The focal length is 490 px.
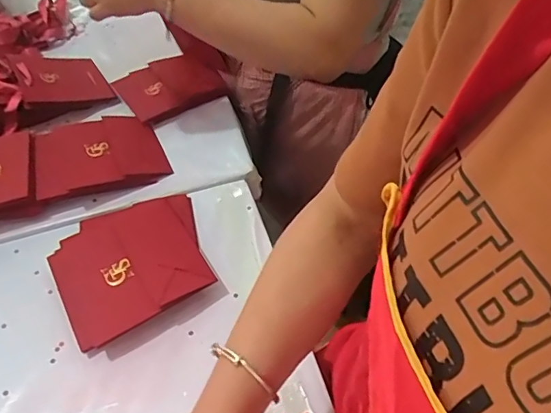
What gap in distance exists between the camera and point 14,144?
2.289ft

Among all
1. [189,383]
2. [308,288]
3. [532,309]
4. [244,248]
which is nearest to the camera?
[532,309]

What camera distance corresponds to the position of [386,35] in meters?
0.777

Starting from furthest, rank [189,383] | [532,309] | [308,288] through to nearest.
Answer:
1. [189,383]
2. [308,288]
3. [532,309]

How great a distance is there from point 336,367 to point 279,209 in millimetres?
387

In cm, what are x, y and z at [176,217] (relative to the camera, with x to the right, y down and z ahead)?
(-12.7, 1.4, 62.4)

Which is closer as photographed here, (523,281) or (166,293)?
(523,281)

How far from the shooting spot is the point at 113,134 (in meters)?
0.721

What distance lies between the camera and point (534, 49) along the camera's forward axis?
0.182m

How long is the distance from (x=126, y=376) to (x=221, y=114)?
1.401 ft

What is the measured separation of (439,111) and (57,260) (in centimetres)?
48.4

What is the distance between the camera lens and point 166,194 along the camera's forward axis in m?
0.653

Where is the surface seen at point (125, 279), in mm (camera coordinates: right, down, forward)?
(-165, 80, 538)

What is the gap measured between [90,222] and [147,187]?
8.6 centimetres

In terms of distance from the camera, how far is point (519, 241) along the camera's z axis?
0.550 ft

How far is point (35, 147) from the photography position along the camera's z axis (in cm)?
67.7

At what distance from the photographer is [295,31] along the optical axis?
599mm

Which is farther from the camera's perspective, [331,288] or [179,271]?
[179,271]

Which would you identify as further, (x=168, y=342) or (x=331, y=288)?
(x=168, y=342)

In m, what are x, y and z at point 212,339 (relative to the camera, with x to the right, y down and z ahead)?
(-0.066, 0.139, 0.510)

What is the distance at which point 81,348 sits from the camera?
19.71 inches

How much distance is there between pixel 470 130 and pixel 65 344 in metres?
0.473

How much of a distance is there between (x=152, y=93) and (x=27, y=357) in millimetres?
451
